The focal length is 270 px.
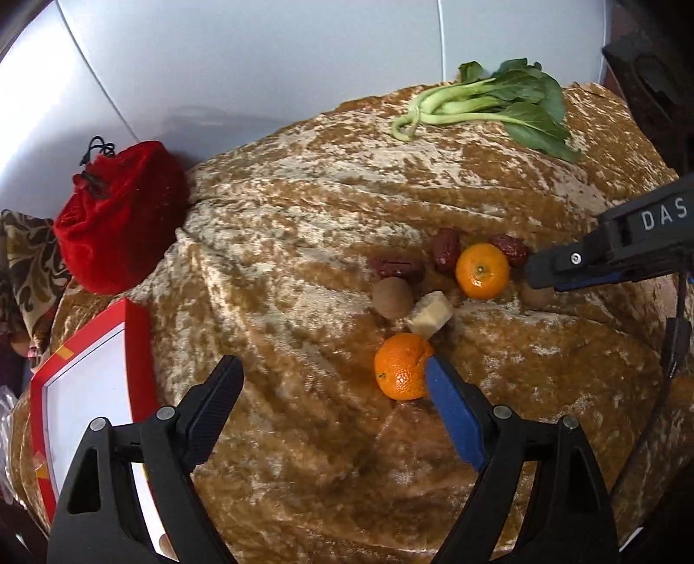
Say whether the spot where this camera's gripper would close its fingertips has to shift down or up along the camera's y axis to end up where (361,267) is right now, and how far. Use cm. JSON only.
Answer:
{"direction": "up", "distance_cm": 4.6}

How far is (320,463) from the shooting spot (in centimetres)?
11.8

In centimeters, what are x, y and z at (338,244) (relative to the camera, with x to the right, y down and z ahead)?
(0.3, -2.7, 17.6)

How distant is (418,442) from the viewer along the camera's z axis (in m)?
0.12

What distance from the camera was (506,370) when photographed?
0.391 feet

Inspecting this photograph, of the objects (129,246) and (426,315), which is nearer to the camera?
(426,315)

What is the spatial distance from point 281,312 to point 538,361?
0.16 metres

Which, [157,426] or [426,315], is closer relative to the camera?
[157,426]

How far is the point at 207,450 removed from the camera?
6.7 centimetres

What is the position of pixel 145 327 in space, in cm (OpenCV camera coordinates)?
(-14.9, 3.4, 17.0)

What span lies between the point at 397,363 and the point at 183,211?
0.24 metres

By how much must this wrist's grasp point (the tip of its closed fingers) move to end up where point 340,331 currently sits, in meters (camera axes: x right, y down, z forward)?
(0.004, -0.008, 0.022)

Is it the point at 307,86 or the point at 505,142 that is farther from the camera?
the point at 307,86

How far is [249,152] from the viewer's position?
25.9 cm

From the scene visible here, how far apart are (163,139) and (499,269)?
359 mm

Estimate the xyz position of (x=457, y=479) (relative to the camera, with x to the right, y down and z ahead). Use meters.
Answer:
(0.061, 0.096, 0.095)

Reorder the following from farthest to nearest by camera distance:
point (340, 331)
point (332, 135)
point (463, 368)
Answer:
point (332, 135) > point (340, 331) > point (463, 368)

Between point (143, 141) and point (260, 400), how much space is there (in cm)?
32.0

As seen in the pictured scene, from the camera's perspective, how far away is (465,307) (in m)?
0.14

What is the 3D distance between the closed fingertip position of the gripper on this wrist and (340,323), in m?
0.03

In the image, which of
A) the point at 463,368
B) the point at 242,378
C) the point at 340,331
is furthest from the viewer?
the point at 340,331

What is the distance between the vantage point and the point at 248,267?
18.3cm

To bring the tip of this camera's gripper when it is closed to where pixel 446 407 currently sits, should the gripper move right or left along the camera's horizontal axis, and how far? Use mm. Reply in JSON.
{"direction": "right", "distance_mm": 42}

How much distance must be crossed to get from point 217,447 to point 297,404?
5.9cm

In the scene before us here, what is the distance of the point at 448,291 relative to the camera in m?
0.15

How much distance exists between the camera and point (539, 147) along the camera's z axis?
0.573 feet

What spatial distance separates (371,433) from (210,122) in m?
0.33
